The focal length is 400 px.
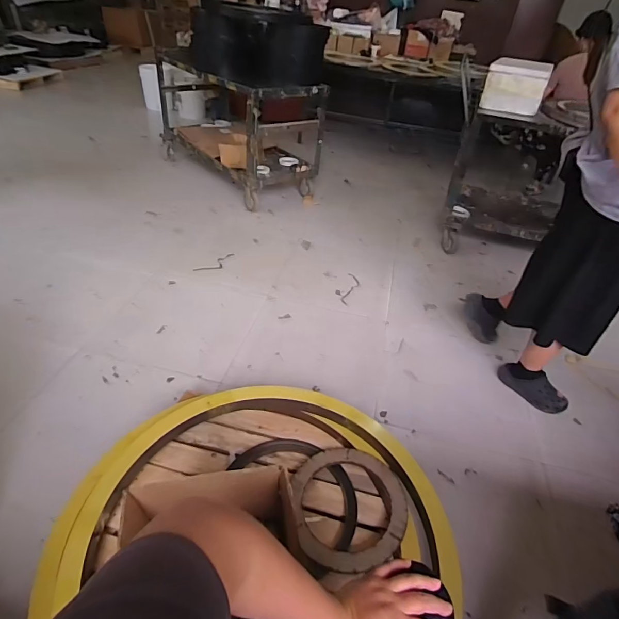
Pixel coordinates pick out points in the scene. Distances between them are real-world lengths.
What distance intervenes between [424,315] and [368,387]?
1.897ft

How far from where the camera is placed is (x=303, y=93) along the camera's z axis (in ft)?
8.270

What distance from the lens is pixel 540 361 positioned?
1.562 metres

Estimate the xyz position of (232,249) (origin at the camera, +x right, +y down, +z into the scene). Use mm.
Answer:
(-449, -349, 2365)

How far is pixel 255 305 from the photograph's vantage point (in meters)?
1.964

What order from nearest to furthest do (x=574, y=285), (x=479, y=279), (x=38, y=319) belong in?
(x=574, y=285) → (x=38, y=319) → (x=479, y=279)

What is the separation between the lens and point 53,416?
142.9 centimetres

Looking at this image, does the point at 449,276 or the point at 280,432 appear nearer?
the point at 280,432

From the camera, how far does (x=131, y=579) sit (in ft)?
0.792

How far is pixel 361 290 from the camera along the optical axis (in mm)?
2147

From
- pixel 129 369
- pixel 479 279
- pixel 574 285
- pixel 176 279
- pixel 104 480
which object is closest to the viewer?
pixel 104 480

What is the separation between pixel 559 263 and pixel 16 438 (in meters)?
1.842

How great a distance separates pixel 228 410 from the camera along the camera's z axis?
129.8 cm

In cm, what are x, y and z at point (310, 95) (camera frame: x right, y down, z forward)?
(0.5, -135.0, 254.2)

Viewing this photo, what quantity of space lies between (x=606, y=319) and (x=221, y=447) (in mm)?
1272

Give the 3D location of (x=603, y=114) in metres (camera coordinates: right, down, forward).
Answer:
(0.732, -0.484, 1.004)

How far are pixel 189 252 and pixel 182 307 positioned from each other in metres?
0.519

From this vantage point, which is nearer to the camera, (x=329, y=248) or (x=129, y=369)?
(x=129, y=369)

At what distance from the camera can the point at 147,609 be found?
0.789ft

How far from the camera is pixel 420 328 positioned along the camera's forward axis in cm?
192.6

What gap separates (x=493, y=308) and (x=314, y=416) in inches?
38.03

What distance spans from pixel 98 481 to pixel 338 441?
0.671 metres

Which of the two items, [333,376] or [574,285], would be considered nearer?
[574,285]
